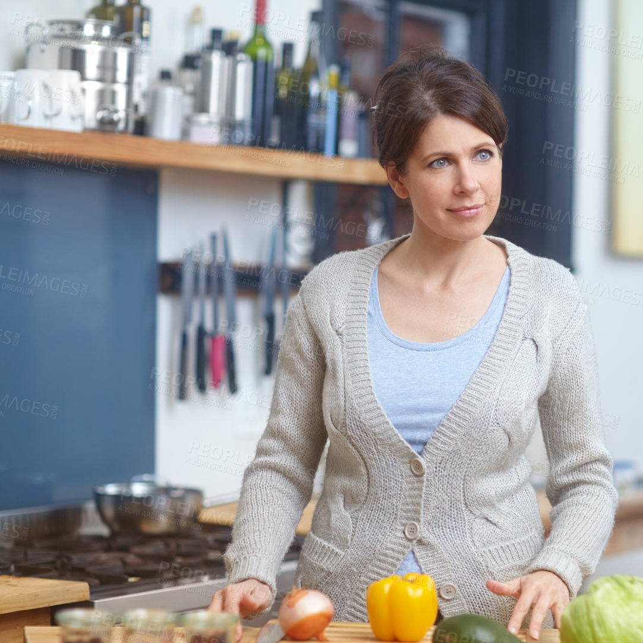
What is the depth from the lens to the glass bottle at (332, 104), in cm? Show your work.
Edge pixels: (333, 64), (330, 156)
Real size across the view: about 18.8 cm
Size in the image = sqrt((333 - 330)^2 + (156 - 64)^2) = 92 px
Focal length: about 2130 px
Distance = focal length * real size / size in the image = 2130 * 18.8 / 92 = 435.3 cm
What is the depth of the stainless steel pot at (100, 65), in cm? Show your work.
Edge pixels: (58, 57), (133, 64)
Real size across the view: about 13.1 cm
Size in the image = sqrt((133 - 58)^2 + (64 - 57)^2) = 75 px
Distance = focal length * real size / size in the image = 2130 * 13.1 / 75 = 372.0 cm
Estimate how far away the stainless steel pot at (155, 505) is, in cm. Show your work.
Edge pixels: (95, 505), (202, 505)
Real size across the view: about 18.7 cm
Size in the image = 202 - 95 = 107 px
Distance = focal length * real size / size in the image = 2130 * 18.7 / 107 = 372.3 cm
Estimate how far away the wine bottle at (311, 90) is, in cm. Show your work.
Edge pixels: (313, 12), (312, 151)
Real size across the view: about 28.2 cm
Size in the image = sqrt((313 - 312)^2 + (151 - 12)^2) = 139 px
Distance = focal length * real size / size in the image = 2130 * 28.2 / 139 = 432.1 cm
